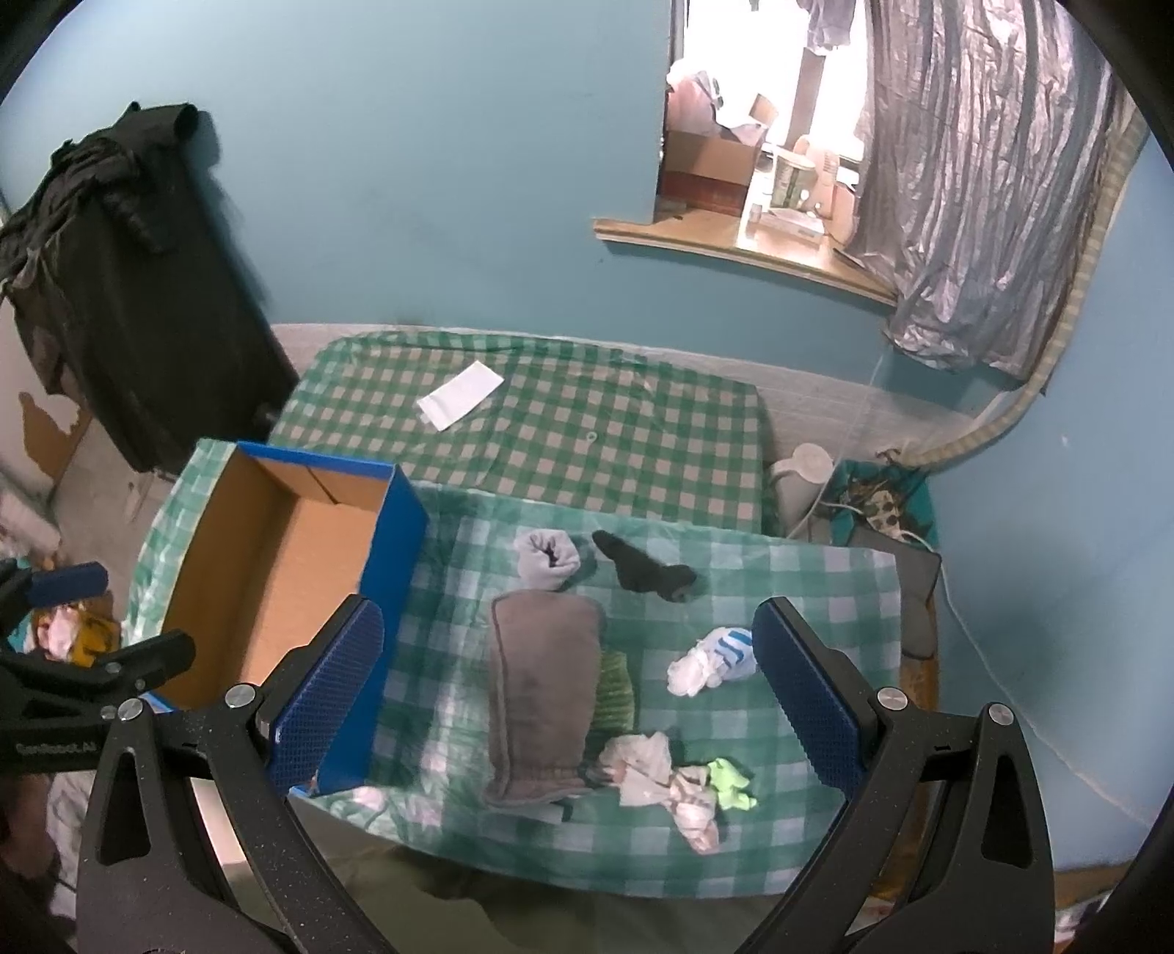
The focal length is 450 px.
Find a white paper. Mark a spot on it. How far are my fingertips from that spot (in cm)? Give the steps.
Where the fingertips would meet: pixel (572, 598), depth ≈ 12.9 cm
White paper: pixel (458, 395), depth ≈ 103.0 cm
Forward = object depth − fingertip depth = 103.0 − 12.9 = 90.1 cm
Right of the fingertips ≈ -25.8 cm
Down from the fingertips ≈ -22.0 cm
Total distance = √(forward² + right² + down²) = √(90.1² + (-25.8)² + (-22.0)²) = 96.3 cm
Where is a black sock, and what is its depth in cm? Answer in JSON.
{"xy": [637, 571], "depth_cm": 42.8}
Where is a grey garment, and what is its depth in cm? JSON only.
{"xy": [544, 637], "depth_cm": 39.1}
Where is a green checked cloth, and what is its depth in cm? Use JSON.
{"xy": [585, 425], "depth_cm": 98.5}
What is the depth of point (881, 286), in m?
0.69
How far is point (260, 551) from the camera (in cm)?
46.3
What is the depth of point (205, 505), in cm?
37.2
